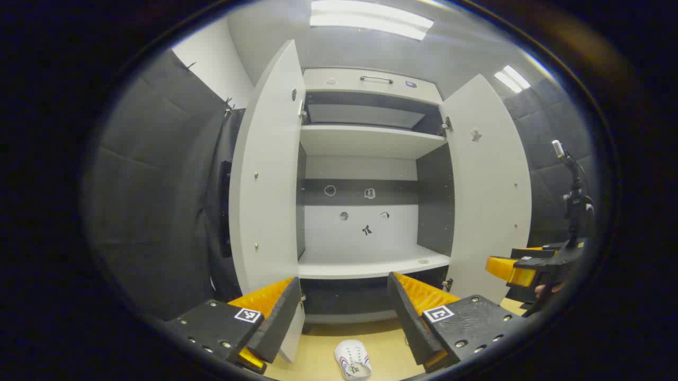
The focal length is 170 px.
Depth comparison of pixel x=472, y=244 and the small round disc at x=422, y=261: the farther is the small round disc at x=422, y=261.
In the real scene, the small round disc at x=422, y=261 and pixel x=389, y=156 are separated by 473 mm, point to point.
As for pixel x=239, y=266 and pixel x=479, y=176, the farther away is pixel x=479, y=176.
Measured from the camera, the farther of pixel x=389, y=156 and the white shoe cabinet at x=370, y=143 is pixel x=389, y=156.
Behind pixel x=298, y=127, at a greater camera distance, sits pixel x=369, y=69, by 90 mm.
